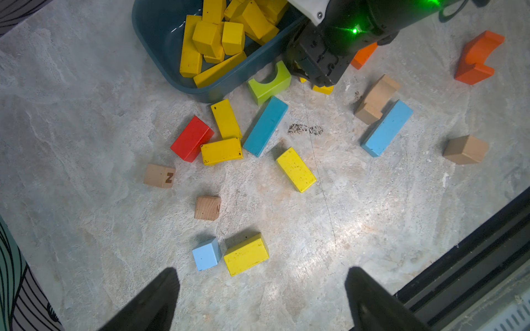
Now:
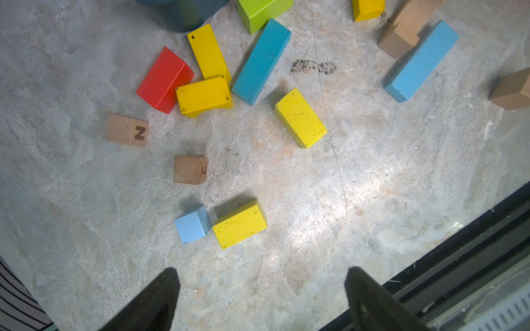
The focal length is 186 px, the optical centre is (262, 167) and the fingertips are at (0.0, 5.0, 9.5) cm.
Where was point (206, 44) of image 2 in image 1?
[225, 113]
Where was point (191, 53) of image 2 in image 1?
[213, 118]
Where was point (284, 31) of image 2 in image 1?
[283, 105]
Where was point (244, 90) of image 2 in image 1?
[252, 146]
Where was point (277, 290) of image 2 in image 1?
[277, 316]
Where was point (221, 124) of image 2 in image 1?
[233, 171]
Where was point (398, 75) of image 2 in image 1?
[370, 137]
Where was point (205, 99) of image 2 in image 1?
[223, 154]
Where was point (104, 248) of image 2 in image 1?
[127, 274]
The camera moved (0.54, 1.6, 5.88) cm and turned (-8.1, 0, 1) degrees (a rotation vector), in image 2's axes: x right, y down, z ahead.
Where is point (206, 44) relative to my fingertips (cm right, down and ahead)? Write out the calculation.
Match in image 1: (225, 113)
Lens distortion: small, but non-square pixels can throw off triangulation
Estimated depth ~ 21.4 cm
Right of the camera ~ -6.4 cm
Down from the camera ~ -13.2 cm
Offset = (right, down, depth) - fingertips = (-6.4, -13.2, 21.4) - (0.0, 5.0, 9.5) = (-6.4, -18.2, 11.9) cm
If I closed now, would that point be between the fingertips? no
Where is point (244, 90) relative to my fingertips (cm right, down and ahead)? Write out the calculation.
Match in image 1: (252, 146)
Lens distortion: small, but non-square pixels can throw off triangulation
Estimated depth ~ 21.7 cm
Right of the camera ~ -2.1 cm
Down from the camera ~ -8.3 cm
Offset = (right, down, depth) - fingertips = (-2.1, -8.3, 21.7) - (0.0, 5.0, 9.5) = (-2.1, -13.3, 12.2) cm
If I closed now, would that point be between the fingertips? no
